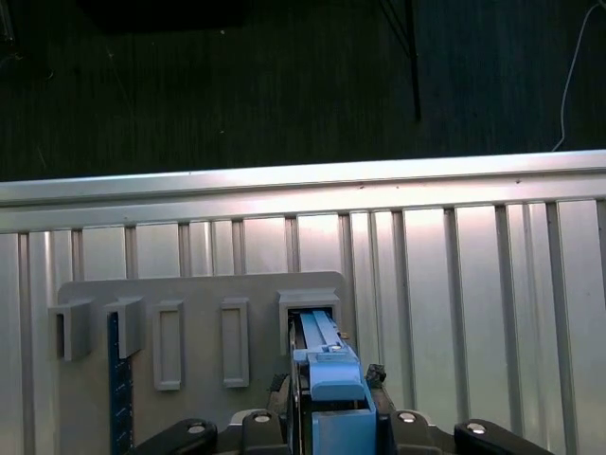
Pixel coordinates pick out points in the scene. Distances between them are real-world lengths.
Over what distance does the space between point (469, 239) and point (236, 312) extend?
0.180m

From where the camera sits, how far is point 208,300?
0.265 metres

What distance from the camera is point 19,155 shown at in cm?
109.3

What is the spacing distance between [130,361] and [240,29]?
1105mm

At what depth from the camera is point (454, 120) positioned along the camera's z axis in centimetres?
112.5

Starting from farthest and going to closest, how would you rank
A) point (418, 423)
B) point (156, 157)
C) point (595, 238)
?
point (156, 157)
point (595, 238)
point (418, 423)

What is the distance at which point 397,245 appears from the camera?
0.924ft

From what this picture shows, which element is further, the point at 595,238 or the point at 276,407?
the point at 595,238

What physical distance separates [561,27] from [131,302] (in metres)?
1.467

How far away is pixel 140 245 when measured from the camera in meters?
0.274

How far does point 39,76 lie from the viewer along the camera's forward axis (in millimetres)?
1100

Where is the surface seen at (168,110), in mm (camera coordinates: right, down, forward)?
(-399, -358, 1101)

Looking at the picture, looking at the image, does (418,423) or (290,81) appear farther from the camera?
(290,81)

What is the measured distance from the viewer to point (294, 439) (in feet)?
0.412

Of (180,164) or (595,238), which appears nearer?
(595,238)

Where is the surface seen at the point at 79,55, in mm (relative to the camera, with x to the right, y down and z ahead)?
(-668, -525, 1103)

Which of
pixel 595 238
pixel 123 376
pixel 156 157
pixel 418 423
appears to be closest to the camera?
pixel 418 423

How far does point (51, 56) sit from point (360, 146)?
3.139 ft

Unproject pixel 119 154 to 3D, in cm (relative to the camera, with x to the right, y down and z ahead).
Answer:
(-54.0, -22.6, 109.5)

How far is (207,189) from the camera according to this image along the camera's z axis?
278 millimetres

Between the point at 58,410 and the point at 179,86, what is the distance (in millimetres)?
1028

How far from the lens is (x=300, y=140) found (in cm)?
110.4

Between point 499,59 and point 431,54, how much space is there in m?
0.216
